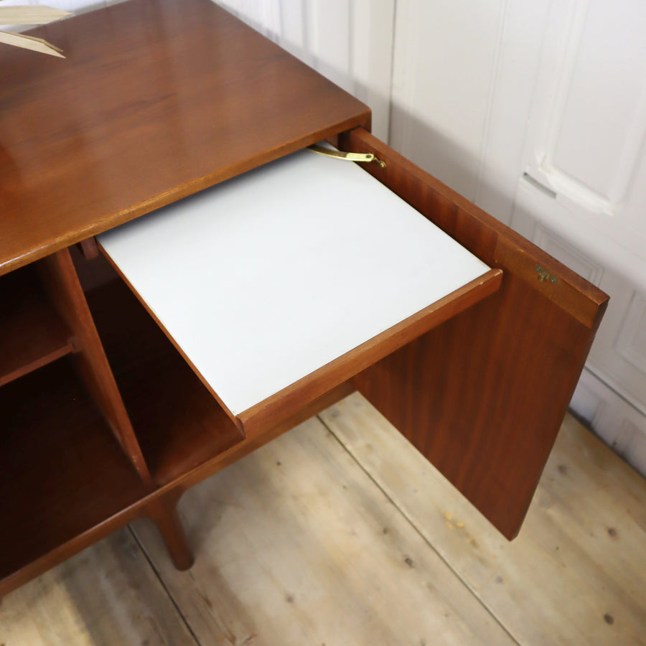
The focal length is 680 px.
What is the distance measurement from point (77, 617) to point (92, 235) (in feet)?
2.13

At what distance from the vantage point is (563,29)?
885mm

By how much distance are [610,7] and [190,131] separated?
0.52m

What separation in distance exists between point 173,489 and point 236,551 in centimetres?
20

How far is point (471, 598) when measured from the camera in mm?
1028

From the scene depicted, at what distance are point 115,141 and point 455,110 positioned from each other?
1.93 ft

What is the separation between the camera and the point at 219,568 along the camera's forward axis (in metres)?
1.07

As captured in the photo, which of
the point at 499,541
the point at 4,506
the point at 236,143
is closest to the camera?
the point at 236,143

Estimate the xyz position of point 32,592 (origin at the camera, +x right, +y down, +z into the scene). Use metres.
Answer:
(-0.45, 0.42, 1.06)

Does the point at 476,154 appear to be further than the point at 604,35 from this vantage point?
Yes

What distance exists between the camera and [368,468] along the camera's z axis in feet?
3.89

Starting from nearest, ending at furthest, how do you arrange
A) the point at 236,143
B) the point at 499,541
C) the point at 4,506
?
the point at 236,143, the point at 4,506, the point at 499,541

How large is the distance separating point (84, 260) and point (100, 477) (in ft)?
1.24

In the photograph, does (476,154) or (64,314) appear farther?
(476,154)

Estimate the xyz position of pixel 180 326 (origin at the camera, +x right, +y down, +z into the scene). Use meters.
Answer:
(-0.14, 0.00, 0.65)

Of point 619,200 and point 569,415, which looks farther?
point 569,415

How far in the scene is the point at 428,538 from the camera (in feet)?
3.59

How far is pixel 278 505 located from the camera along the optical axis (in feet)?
3.75

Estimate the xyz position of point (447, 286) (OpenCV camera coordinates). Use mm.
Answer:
(125, -37, 685)

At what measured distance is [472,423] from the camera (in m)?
0.95

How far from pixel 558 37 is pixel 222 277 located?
56 centimetres

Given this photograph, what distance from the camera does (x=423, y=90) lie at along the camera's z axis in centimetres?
118

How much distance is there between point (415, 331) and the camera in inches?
25.5
